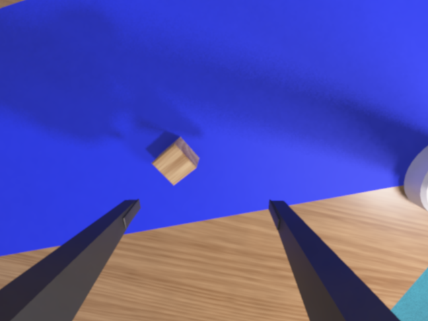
The photo places pixel [207, 279] at a depth of 25.6 cm.
By my estimate, pixel [248, 1] is 14.7 cm from the camera.
The scene depth at pixel [234, 62] is 16.2 cm.
The 3D distance between pixel [248, 1] and pixel [365, 112] comes to 14.4 cm.
The block @ [176, 160] has a depth from the camera of 16.4 cm.
Between pixel [351, 265] and pixel [110, 11], the one lying at greater depth is pixel [351, 265].
Depth-wise, of pixel [365, 112] and pixel [388, 255], the nearer is pixel [365, 112].
Going straight from the block @ [176, 160] to pixel [110, 11] covers 13.4 cm.
